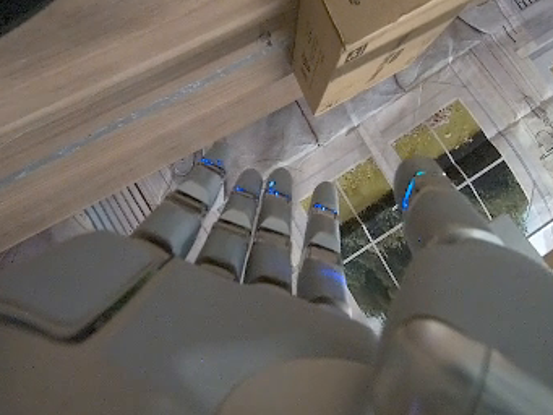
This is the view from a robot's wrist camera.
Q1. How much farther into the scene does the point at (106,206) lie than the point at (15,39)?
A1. 42.5 cm.

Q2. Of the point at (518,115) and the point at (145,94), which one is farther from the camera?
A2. The point at (518,115).

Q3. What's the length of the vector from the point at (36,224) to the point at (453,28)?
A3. 78.2 cm.

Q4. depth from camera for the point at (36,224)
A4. 53.9 cm.

